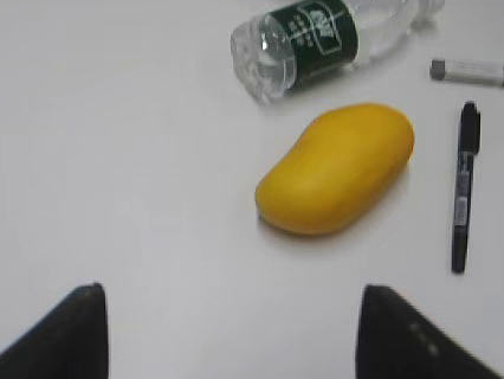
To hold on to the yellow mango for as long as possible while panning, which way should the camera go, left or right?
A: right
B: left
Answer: A
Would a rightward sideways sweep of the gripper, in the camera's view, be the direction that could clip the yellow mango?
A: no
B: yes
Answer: B
